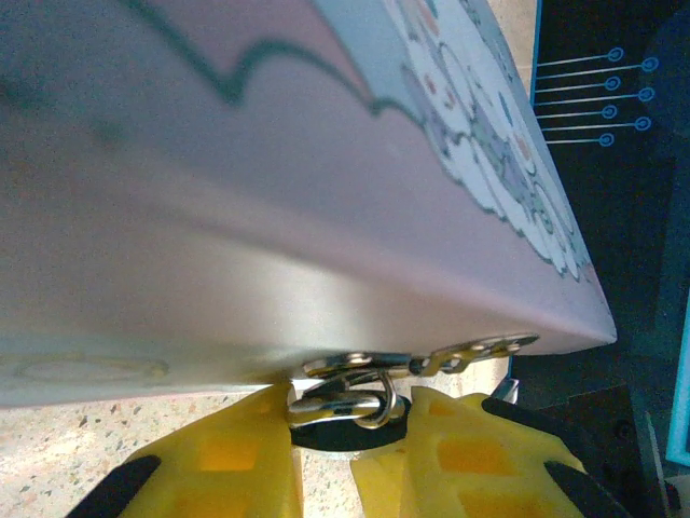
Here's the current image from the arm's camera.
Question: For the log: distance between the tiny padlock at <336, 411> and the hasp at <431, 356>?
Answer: 23 mm.

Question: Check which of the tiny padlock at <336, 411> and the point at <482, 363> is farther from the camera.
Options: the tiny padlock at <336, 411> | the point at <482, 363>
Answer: the point at <482, 363>

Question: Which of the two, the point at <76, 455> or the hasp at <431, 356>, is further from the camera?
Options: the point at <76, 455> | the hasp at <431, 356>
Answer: the point at <76, 455>

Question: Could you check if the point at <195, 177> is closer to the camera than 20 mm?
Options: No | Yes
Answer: No

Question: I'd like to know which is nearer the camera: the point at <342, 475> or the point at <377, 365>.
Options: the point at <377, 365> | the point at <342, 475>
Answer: the point at <377, 365>

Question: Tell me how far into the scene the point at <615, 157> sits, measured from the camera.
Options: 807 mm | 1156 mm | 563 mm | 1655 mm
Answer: 563 mm

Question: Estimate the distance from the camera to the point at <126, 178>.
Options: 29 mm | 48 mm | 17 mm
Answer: 29 mm

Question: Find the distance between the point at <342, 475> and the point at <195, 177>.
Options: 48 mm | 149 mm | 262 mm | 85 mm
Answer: 262 mm

